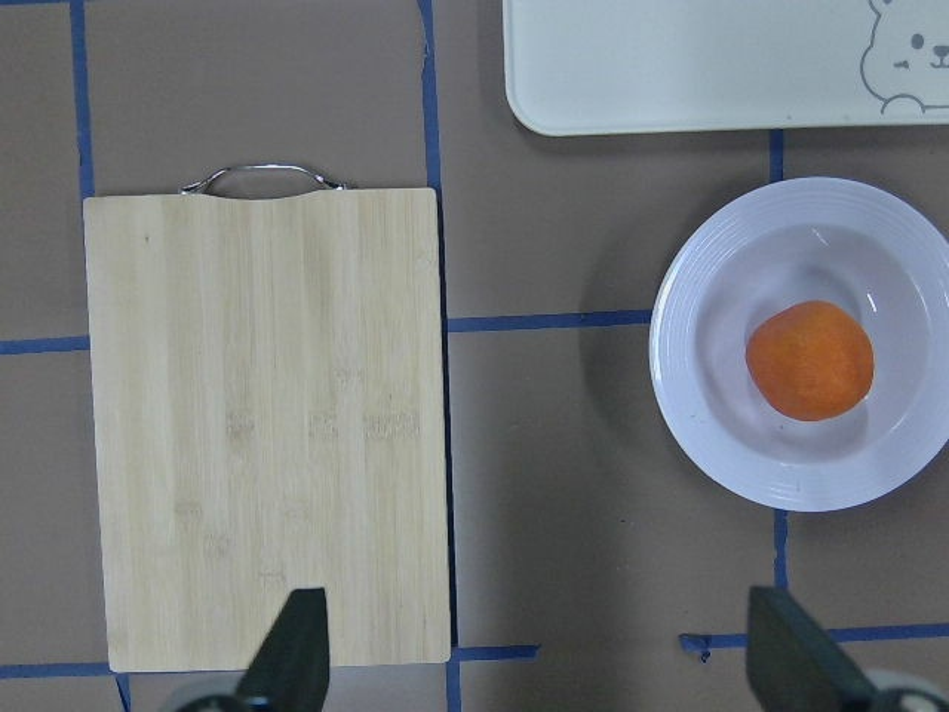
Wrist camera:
**Question:** Would lining up on the orange mean heading right? Format: JSON
**Answer:** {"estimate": true}

**Question:** how far left right up down to get on the white round plate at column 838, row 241
(Unit: cm) Format: JSON Positive means right and up.
**Answer:** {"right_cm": 23.1, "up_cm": 10.4}

**Question:** In the direction the gripper is pointing, how far off is the orange? (Unit: cm) Format: JSON
**Answer:** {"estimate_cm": 26.6}

